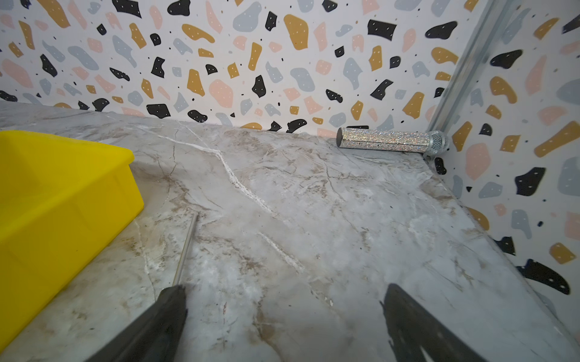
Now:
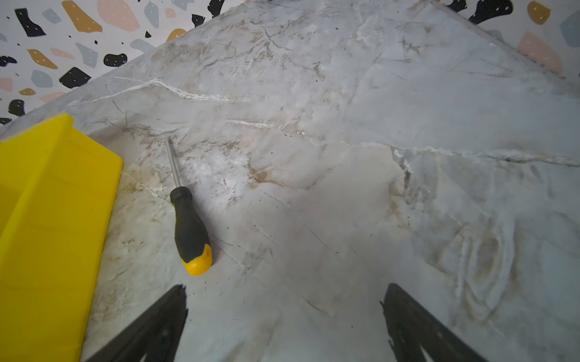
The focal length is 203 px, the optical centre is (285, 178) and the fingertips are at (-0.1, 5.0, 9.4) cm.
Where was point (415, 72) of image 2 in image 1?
[467, 307]
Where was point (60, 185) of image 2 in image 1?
[69, 215]
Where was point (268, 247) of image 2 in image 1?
out of view
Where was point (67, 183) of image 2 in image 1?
[77, 214]
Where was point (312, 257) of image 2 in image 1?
out of view
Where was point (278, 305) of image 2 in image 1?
out of view
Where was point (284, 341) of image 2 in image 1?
out of view
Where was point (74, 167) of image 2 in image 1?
[97, 200]
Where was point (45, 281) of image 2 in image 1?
out of view
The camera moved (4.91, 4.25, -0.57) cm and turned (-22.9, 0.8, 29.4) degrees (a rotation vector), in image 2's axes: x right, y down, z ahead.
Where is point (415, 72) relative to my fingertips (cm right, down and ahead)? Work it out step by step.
Match in image 1: (467, 307)
Lens distortion: small
Without the rotation = (467, 307) rotated by (22.9, -0.8, -29.4) degrees = (467, 123)
Disparity in x = 467 - 415 = 52 px
Pixels from centre = 467 - 285 = 182 px
Depth = (focal length * move right - pixels from centre * move ahead) / disparity = (203 * 4.91 - 182 * (-0.57)) / 52 = (996.73 - (-103.74)) / 52 = 1100.47 / 52 = 21.2 cm
Right of the camera ≈ 13.6 cm
Down from the camera ≈ -10.4 cm
From the fingertips = (right, down, depth) - fingertips = (13.6, -10.4, 21.2) - (-0.1, 5.0, 9.4) = (13.7, -15.4, 11.8) cm
Between the fingers? no
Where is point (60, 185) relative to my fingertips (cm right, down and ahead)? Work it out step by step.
Match in image 1: (69, 215)
Lens distortion: small
Without the rotation = (69, 215) rotated by (22.9, -0.8, -29.4) degrees = (106, 232)
Disparity in y = 232 - 185 = 47 px
Pixels from centre = 232 - 178 = 54 px
Depth = (focal length * move down - pixels from centre * move ahead) / disparity = (203 * 4.25 - 54 * (-0.57)) / 47 = (862.75 - (-30.78)) / 47 = 893.53 / 47 = 19.0 cm
Right of the camera = (x - centre x) * depth / focal length = (60 - 285) * 19.0 / 203 = -21.1 cm
Down from the camera = (y - centre y) * depth / focal length = (185 - 178) * 19.0 / 203 = 0.7 cm
From the fingertips = (right, down, depth) - fingertips = (-21.1, 0.7, 19.0) - (-0.1, 5.0, 9.4) = (-21.0, -4.3, 9.6) cm
Between the fingers? no
